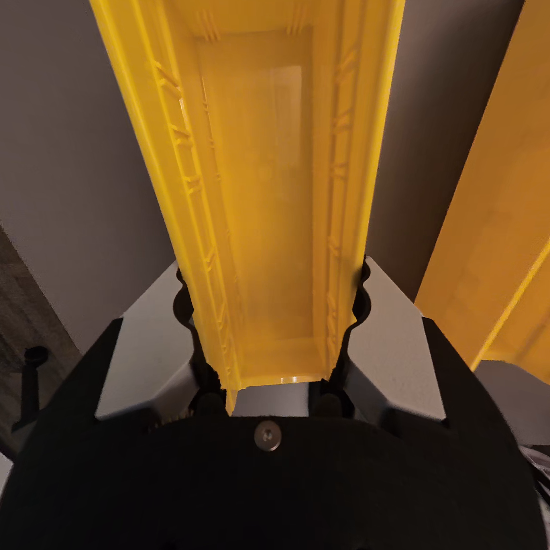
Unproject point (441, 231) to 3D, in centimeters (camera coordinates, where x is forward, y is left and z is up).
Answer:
(21.1, -15.2, 4.0)

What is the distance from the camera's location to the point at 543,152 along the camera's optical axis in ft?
0.385

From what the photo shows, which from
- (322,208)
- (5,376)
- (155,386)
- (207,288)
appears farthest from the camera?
(5,376)

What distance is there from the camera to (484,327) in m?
0.155

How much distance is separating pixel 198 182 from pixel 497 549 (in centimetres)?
16.3

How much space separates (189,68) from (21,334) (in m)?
1.945

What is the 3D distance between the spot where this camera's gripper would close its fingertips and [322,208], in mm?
50

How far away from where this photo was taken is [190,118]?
0.427 ft

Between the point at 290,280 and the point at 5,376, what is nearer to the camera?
the point at 290,280

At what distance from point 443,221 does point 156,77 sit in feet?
0.793

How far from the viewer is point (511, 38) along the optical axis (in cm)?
14.4

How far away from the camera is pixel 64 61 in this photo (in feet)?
0.560

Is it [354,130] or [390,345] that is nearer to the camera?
[390,345]

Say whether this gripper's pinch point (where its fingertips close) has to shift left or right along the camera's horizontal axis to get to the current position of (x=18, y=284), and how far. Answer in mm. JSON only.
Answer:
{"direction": "left", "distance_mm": 1317}

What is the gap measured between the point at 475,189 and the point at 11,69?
35.7 cm

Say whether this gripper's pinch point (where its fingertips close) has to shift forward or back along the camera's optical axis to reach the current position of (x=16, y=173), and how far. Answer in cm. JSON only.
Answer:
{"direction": "forward", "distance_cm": 5.8}

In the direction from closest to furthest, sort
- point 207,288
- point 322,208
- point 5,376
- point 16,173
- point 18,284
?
point 207,288 → point 322,208 → point 16,173 → point 18,284 → point 5,376

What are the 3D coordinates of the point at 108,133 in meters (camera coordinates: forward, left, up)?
(0.192, 0.139, 0.118)

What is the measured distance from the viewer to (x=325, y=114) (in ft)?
0.462

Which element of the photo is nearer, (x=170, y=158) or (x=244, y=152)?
(x=170, y=158)

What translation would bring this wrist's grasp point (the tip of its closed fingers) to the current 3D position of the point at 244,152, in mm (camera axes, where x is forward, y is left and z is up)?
(23, 23, 79)

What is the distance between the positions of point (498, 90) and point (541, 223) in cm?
10.0

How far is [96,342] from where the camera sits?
0.077 m

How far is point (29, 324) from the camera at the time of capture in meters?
1.316

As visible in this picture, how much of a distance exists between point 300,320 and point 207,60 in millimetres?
226

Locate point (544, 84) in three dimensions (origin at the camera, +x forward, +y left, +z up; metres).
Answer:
(0.119, -0.139, 0.098)

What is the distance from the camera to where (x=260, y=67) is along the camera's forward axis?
0.498ft
